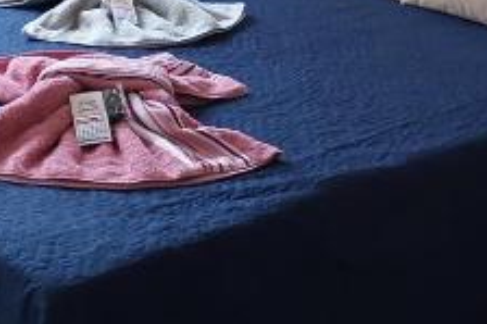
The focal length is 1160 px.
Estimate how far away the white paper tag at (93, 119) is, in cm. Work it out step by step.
Edges: (85, 91), (94, 146)
Physical size ≈ 8.6 cm
Size in pixels = √((94 − 85)² + (146 − 91)²) = 56 px
Depth = focal length × physical size / size in pixels = 1160 × 8.6 / 56 = 178.1 cm
